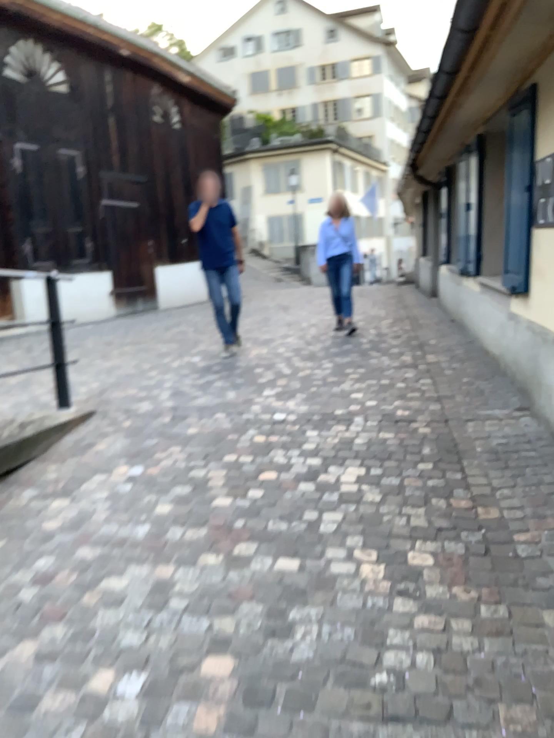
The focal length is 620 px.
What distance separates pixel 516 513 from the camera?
106 inches

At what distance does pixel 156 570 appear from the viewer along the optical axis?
245 cm

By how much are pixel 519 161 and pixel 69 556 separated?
3.54m

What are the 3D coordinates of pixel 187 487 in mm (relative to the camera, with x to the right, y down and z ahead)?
(-451, 646, 3176)

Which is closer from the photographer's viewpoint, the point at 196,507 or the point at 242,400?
the point at 196,507

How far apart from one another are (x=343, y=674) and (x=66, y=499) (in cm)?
181

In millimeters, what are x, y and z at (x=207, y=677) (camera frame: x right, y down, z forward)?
(-205, 956, 1874)

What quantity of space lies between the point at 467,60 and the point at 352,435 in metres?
2.36

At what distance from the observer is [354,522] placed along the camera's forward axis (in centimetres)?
273

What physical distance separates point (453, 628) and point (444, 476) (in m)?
1.16

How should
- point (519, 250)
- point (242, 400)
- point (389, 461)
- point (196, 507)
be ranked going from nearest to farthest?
point (196, 507), point (389, 461), point (519, 250), point (242, 400)

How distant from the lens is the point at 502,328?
4668 mm

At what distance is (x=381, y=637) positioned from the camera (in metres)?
2.00

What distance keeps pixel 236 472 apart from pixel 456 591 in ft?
4.67

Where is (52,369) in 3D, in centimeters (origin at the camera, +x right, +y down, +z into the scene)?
(-160, 6, 445)

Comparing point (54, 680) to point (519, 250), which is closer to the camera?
point (54, 680)

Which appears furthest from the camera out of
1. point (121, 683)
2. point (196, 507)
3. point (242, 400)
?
point (242, 400)

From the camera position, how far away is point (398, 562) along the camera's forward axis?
2.40m

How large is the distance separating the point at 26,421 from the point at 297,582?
262 cm

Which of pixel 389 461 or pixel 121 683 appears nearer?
pixel 121 683

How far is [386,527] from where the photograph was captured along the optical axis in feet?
8.73

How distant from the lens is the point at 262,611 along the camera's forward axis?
217 cm

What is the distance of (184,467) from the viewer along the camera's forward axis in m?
3.43
